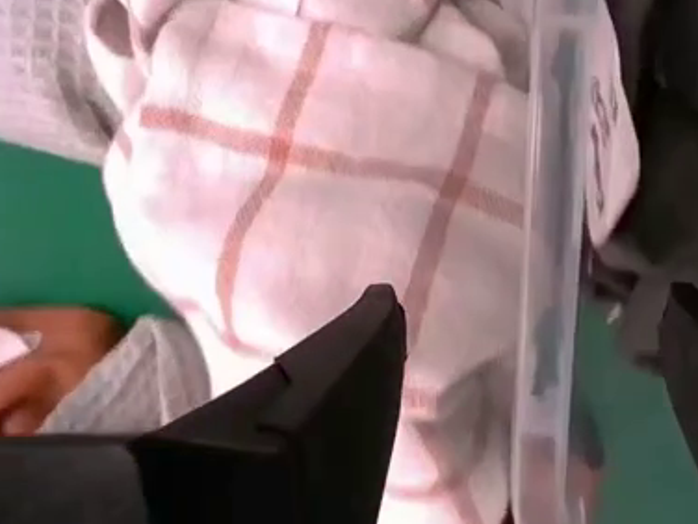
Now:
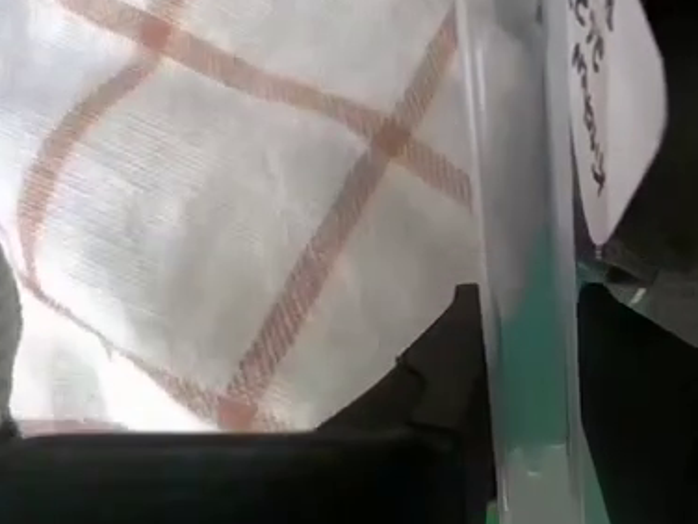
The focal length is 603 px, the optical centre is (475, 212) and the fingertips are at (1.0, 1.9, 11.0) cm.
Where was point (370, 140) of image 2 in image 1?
[439, 190]
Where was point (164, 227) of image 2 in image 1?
[314, 279]
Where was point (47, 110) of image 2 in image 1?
[221, 217]
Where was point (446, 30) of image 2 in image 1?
[477, 100]
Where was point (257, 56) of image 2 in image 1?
[350, 149]
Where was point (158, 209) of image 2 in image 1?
[308, 267]
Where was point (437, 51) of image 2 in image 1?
[473, 117]
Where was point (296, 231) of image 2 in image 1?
[402, 262]
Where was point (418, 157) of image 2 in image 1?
[475, 195]
